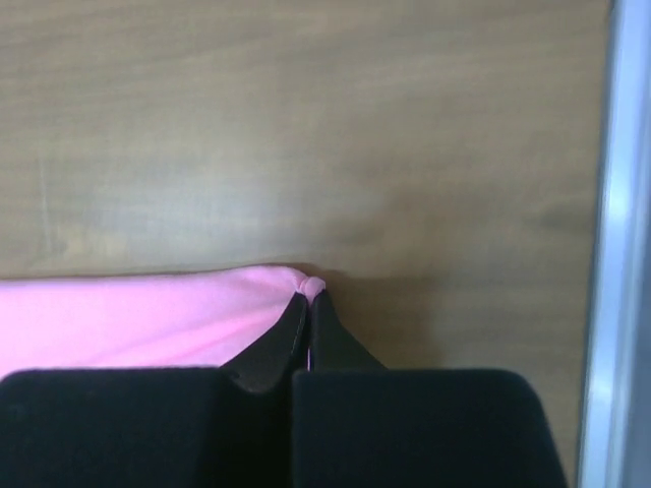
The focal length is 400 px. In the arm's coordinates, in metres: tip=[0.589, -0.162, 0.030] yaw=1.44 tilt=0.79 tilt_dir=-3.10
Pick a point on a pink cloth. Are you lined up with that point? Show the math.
Pink cloth: at (199, 319)
Where the gripper would land if lowered straight down: (319, 292)
Error right in the image: about -0.050 m
Error up in the image: about -0.013 m
Image right, in the arm's axes = (cos(yaw), sin(yaw)) = (cos(1.44), sin(1.44)) = (0.130, 0.991)
Image up, in the arm's axes = (-sin(yaw), cos(yaw)) = (-0.991, 0.130)
Move = error right * image right + error up * image up = -0.050 * (0.130, 0.991) + (-0.013) * (-0.991, 0.130) = (0.006, -0.051) m
Goal = tip + move = (0.589, -0.162) + (0.006, -0.051) = (0.595, -0.213) m
Length of the move = sqrt(0.006^2 + (-0.051)^2) = 0.051 m
Lined up (within 0.02 m)? 0.051 >= 0.02, so no
